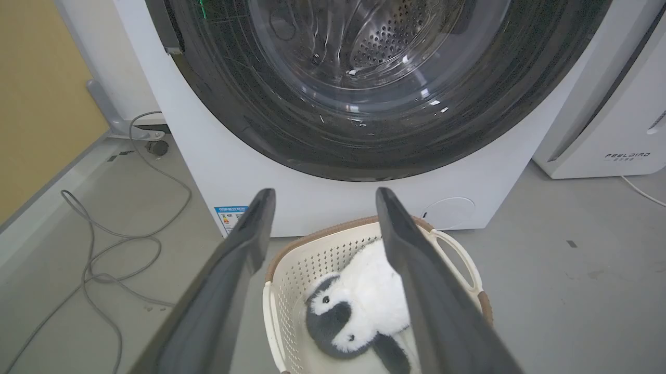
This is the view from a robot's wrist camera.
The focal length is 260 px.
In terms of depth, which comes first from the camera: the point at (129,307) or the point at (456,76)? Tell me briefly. Should be the point at (456,76).
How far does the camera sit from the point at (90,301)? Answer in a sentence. That's 0.510 meters.
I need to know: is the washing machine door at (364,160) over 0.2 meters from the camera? yes
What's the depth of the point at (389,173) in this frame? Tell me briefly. 0.403 meters, roughly.
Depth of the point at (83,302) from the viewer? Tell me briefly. Depth: 0.513 meters.
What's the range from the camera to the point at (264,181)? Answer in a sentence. It's about 0.459 meters away.
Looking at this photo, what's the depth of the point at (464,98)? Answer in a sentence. I'd estimate 0.340 meters.
